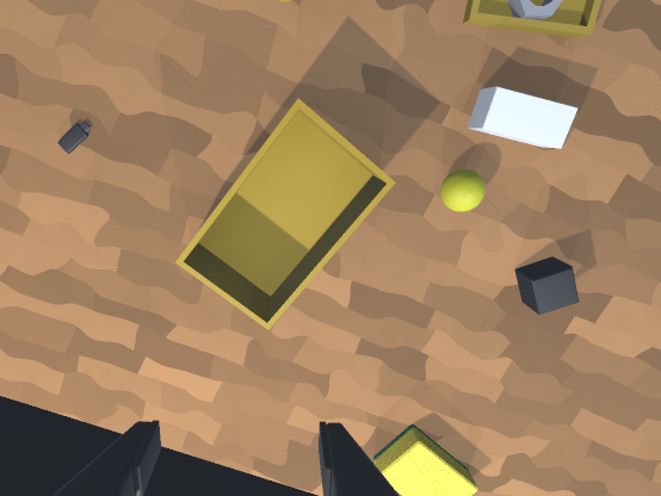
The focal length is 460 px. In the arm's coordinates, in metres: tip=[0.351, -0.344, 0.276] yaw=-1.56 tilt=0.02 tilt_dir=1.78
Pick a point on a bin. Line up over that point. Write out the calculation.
Bin: pixel (284, 216)
Where the gripper would land: (279, 201)
Gap right in the picture ≈ 0.005 m
Gap up in the picture ≈ -0.015 m
Picture right, in the arm's axes = (cos(yaw), sin(yaw)) = (cos(-1.56), sin(-1.56)) = (0.011, -1.000)
Picture up, in the arm's axes = (-sin(yaw), cos(yaw)) = (1.000, 0.011)
Move = gap right × picture right + gap up × picture up = 0.005 × (0.011, -1.000) + (-0.015) × (1.000, 0.011) = (-0.015, -0.005) m
Target = tip + move = (0.351, -0.344) + (-0.015, -0.005) = (0.336, -0.349) m
Distance to move = √((-0.015)² + (-0.005)²) = 0.016 m
Lined up before moving (within 0.02 m)? 0.016 < 0.02, so yes
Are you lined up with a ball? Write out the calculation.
Ball: pixel (462, 190)
Where the gripper would land: (279, 201)
Gap right in the picture ≈ 0.167 m
Gap up in the picture ≈ 0.018 m
Picture right, in the arm's axes = (cos(yaw), sin(yaw)) = (cos(-1.56), sin(-1.56)) = (0.011, -1.000)
Picture up, in the arm's axes = (-sin(yaw), cos(yaw)) = (1.000, 0.011)
Move = gap right × picture right + gap up × picture up = 0.167 × (0.011, -1.000) + 0.018 × (1.000, 0.011) = (0.020, -0.167) m
Target = tip + move = (0.351, -0.344) + (0.020, -0.167) = (0.371, -0.511) m
Distance to move = √(0.020² + (-0.167)²) = 0.168 m
Lined up (within 0.02 m)? 0.168 ≥ 0.02, so no
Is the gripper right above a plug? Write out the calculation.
Plug: pixel (74, 137)
Where the gripper would land: (279, 201)
Gap right in the picture ≈ -0.195 m
Gap up in the picture ≈ 0.058 m
Picture right, in the arm's axes = (cos(yaw), sin(yaw)) = (cos(-1.56), sin(-1.56)) = (0.011, -1.000)
Picture up, in the arm's axes = (-sin(yaw), cos(yaw)) = (1.000, 0.011)
Move = gap right × picture right + gap up × picture up = -0.195 × (0.011, -1.000) + 0.058 × (1.000, 0.011) = (0.056, 0.196) m
Target = tip + move = (0.351, -0.344) + (0.056, 0.196) = (0.407, -0.148) m
Distance to move = √(0.056² + 0.196²) = 0.204 m
Lined up (within 0.02 m)? 0.204 ≥ 0.02, so no
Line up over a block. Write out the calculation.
Block: pixel (521, 117)
Where the gripper would land: (279, 201)
Gap right in the picture ≈ 0.210 m
Gap up in the picture ≈ 0.081 m
Picture right, in the arm's axes = (cos(yaw), sin(yaw)) = (cos(-1.56), sin(-1.56)) = (0.011, -1.000)
Picture up, in the arm's axes = (-sin(yaw), cos(yaw)) = (1.000, 0.011)
Move = gap right × picture right + gap up × picture up = 0.210 × (0.011, -1.000) + 0.081 × (1.000, 0.011) = (0.083, -0.209) m
Target = tip + move = (0.351, -0.344) + (0.083, -0.209) = (0.434, -0.553) m
Distance to move = √(0.083² + (-0.209)²) = 0.225 m
Lined up before moving (within 0.02 m)? 0.225 ≥ 0.02, so no
